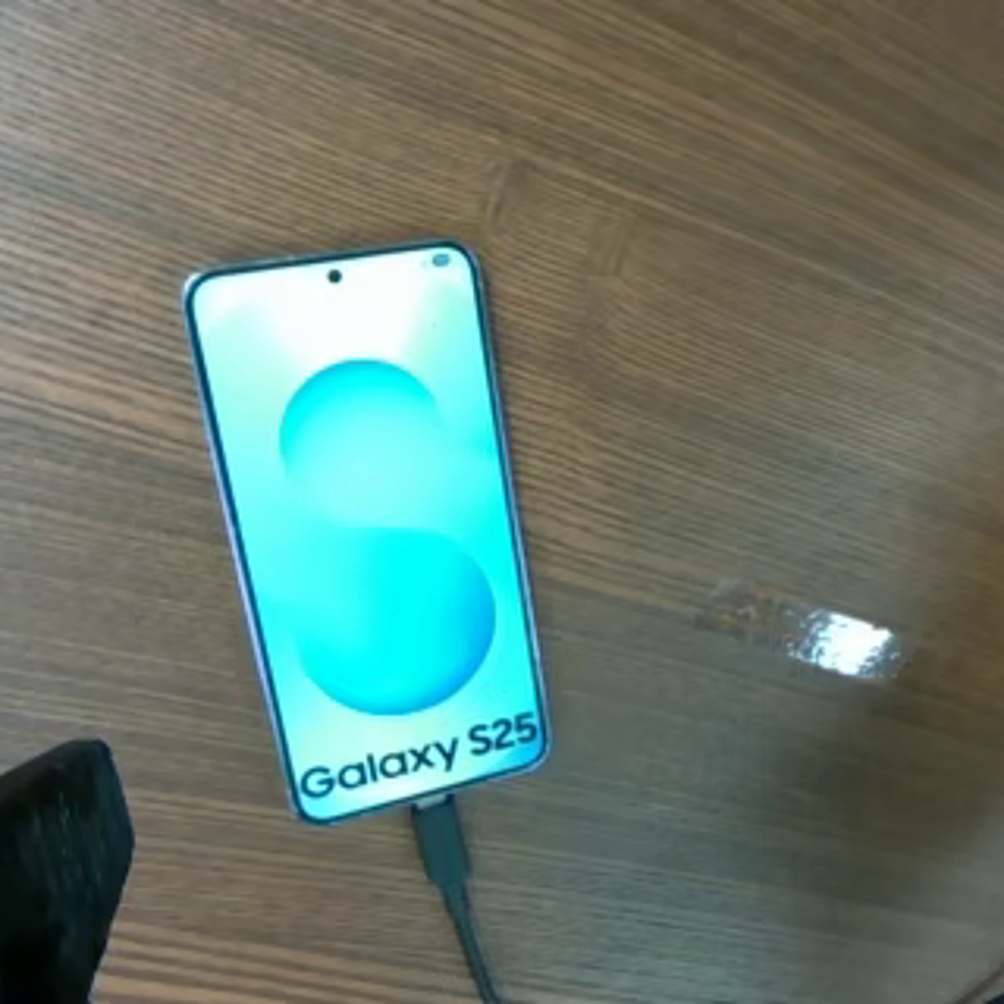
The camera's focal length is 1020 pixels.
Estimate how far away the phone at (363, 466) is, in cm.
26.8
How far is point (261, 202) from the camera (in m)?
0.245
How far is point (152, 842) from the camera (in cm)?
26.0
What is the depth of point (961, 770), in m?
0.348
